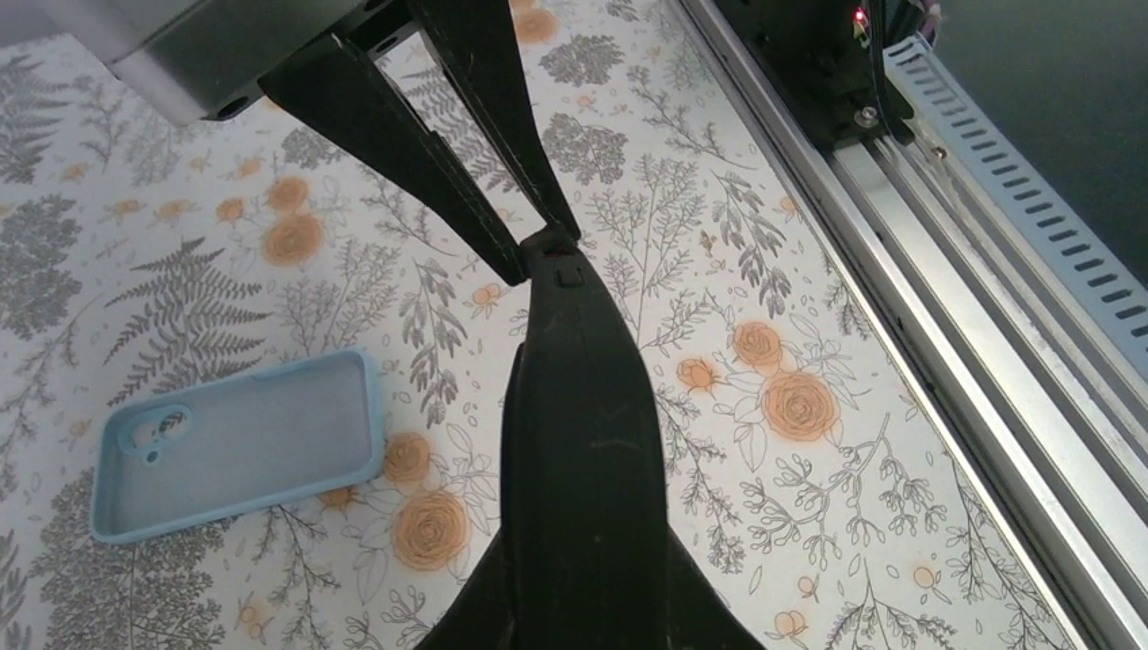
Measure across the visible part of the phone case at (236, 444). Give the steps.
Physical span ~ 15.3 cm
Edges: (95, 481), (378, 408)
Apparent span = sqrt((378 - 95)**2 + (481 - 408)**2) = 292 px
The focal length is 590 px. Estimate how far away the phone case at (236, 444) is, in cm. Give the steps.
Distance = focal length * physical span / apparent span = 590 * 15.3 / 292 = 30.9 cm
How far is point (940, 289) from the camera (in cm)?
33.9
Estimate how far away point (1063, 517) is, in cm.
27.9
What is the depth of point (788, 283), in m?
0.350
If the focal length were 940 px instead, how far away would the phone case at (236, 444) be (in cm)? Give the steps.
Distance = focal length * physical span / apparent span = 940 * 15.3 / 292 = 49.3 cm
